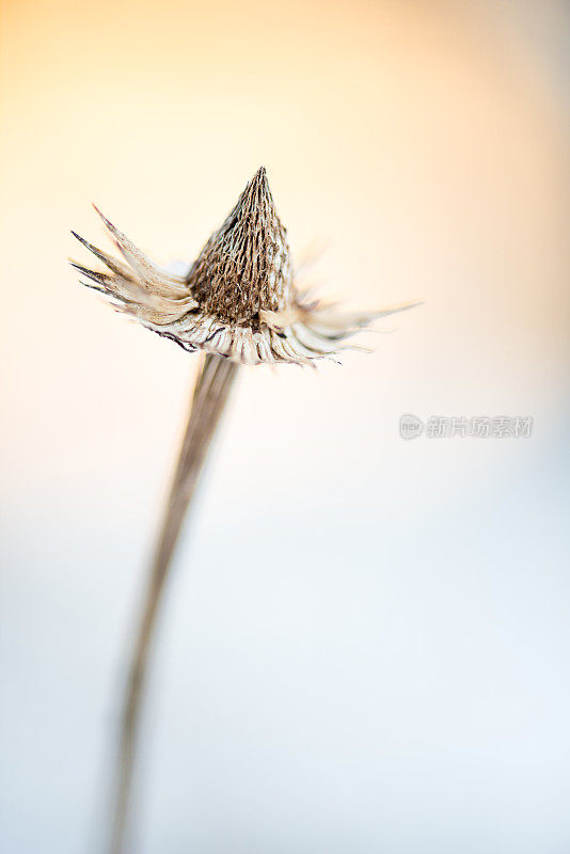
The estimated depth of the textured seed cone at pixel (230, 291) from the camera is 7 centimeters.
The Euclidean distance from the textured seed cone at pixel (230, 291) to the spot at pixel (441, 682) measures 4 centimeters.
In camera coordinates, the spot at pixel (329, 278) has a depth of 7 centimeters.
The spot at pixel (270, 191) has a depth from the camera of 7 centimeters.
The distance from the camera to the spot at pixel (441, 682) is 8 centimeters.
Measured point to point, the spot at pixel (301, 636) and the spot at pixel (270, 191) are 4 centimeters apart.
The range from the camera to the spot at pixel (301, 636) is 7 centimeters.
